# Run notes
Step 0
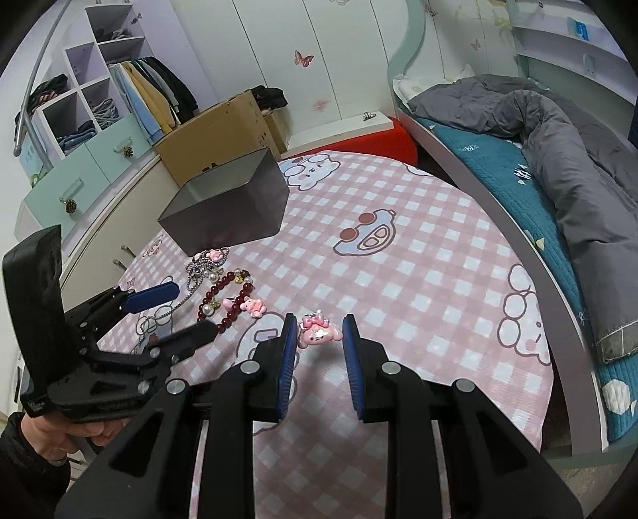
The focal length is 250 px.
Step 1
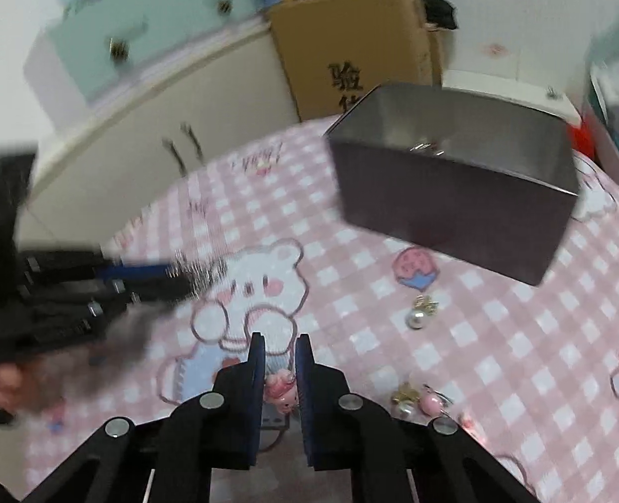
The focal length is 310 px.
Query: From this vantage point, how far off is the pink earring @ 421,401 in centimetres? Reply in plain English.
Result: 12.3 centimeters or so.
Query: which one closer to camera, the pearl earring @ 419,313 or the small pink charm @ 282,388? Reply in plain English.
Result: It's the small pink charm.
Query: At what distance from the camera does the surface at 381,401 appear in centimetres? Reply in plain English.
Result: The camera is 13.0 centimeters from the surface at 381,401.
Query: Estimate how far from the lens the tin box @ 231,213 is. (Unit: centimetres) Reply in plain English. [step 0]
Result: 24.1 centimeters from the camera.
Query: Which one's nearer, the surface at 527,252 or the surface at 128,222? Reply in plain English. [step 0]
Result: Closer: the surface at 527,252
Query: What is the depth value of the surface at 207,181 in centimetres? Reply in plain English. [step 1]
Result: 29.5 centimeters or so.
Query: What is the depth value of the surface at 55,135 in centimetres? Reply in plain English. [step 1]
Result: Estimated at 73.6 centimeters.
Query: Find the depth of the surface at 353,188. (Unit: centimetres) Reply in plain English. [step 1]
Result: Roughly 18.2 centimeters.
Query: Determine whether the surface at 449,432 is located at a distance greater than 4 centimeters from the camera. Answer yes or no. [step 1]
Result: yes
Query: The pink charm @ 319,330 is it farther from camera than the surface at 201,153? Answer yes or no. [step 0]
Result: no
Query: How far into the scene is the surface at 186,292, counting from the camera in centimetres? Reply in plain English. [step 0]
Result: About 25.1 centimeters.
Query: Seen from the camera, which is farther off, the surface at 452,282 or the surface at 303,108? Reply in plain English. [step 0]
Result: The surface at 303,108 sits farther back.
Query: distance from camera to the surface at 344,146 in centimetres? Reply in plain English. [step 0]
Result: About 126.9 centimeters from the camera.
